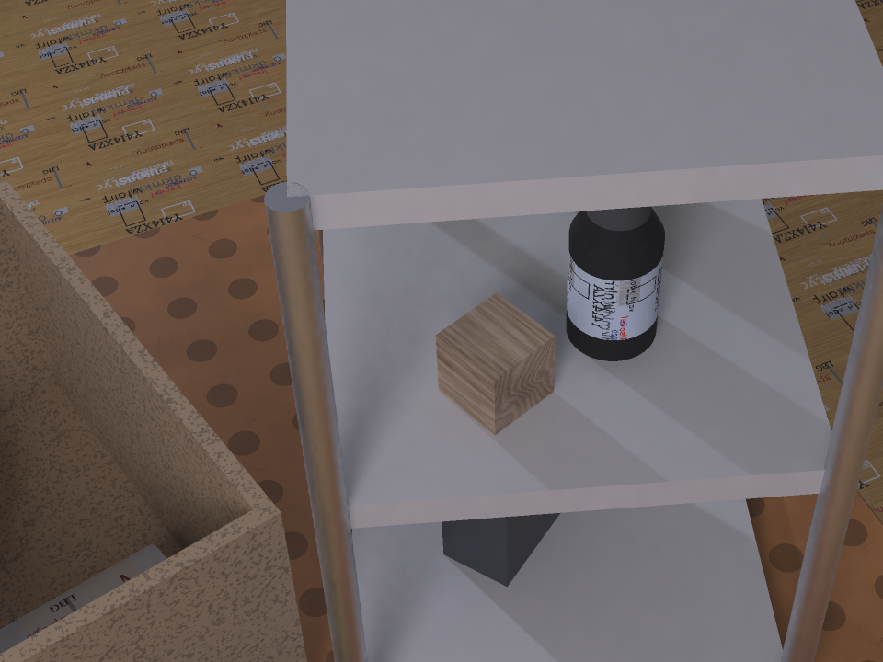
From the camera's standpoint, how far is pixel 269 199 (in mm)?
589

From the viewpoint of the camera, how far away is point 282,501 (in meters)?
0.986

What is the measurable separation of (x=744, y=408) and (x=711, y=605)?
0.188m

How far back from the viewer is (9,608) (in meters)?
0.936

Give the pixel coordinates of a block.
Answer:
(496,362)

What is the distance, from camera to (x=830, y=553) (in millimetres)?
765

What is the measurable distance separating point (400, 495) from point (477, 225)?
18.0 centimetres

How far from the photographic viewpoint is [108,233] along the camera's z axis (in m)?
2.259

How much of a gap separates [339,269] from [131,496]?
248 mm

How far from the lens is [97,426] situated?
39.50 inches

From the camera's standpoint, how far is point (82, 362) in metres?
0.950

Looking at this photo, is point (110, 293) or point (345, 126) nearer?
point (345, 126)

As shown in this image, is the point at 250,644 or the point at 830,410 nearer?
the point at 250,644

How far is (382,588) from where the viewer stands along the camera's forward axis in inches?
36.18

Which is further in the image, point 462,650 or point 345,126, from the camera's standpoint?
point 462,650

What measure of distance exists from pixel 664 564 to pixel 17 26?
1963 mm

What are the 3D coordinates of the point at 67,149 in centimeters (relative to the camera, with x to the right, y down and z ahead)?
(-55.1, -26.8, 238.7)

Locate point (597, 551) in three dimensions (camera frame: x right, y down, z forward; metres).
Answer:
(0.090, 0.127, 0.932)
